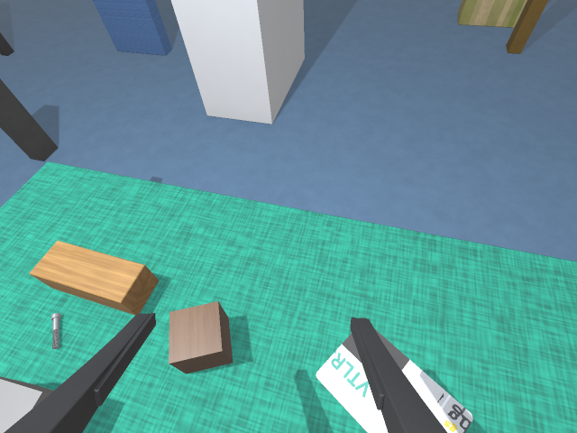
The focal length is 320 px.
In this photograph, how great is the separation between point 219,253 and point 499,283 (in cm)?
22.9

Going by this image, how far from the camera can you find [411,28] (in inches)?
75.71

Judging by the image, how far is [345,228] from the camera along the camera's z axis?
0.286 metres

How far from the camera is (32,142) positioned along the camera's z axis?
1.328 m

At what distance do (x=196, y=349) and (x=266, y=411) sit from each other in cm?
6.1

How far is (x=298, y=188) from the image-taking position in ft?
3.964

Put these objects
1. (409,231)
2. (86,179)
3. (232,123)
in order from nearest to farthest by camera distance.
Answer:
(409,231) < (86,179) < (232,123)

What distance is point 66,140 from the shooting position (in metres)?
1.474

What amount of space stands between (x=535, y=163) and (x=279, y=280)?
1368 millimetres

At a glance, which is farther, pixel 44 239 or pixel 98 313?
pixel 44 239

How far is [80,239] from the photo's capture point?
11.68 inches

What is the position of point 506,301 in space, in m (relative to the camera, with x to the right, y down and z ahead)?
(0.164, 0.064, 0.238)

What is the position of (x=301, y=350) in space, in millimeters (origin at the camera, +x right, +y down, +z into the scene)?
(9, 96, 226)

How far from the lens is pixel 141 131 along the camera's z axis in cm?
148.0

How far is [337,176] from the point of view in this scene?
123.2 cm

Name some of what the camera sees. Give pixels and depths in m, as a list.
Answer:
- block [199,338]: 0.202 m
- bolt [55,331]: 0.240 m
- card [359,397]: 0.206 m

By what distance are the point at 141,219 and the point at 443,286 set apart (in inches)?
10.85

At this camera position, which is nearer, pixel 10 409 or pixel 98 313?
pixel 10 409
